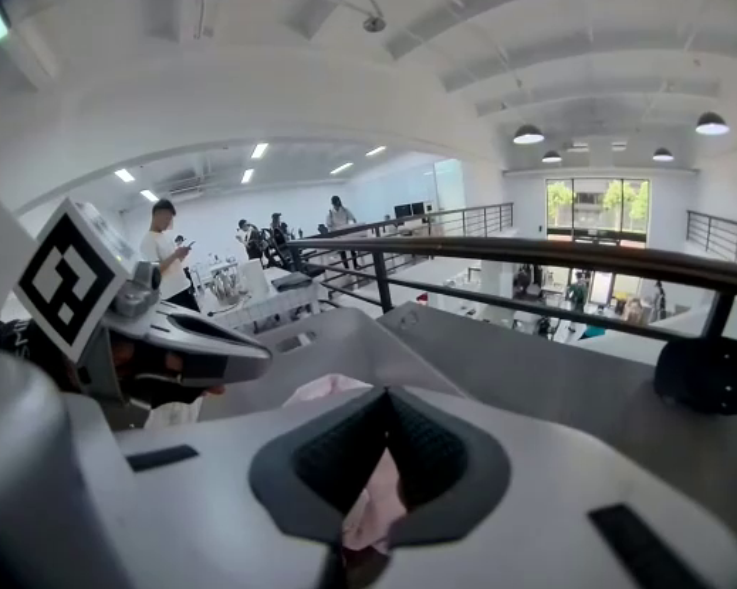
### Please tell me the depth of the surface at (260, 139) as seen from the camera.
around 1.81 m

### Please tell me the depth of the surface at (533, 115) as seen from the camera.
around 3.20 m

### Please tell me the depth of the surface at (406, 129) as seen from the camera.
around 2.76 m

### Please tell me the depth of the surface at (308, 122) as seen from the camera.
around 1.97 m

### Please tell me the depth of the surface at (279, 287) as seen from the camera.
around 1.42 m

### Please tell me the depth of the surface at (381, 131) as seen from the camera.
around 2.52 m

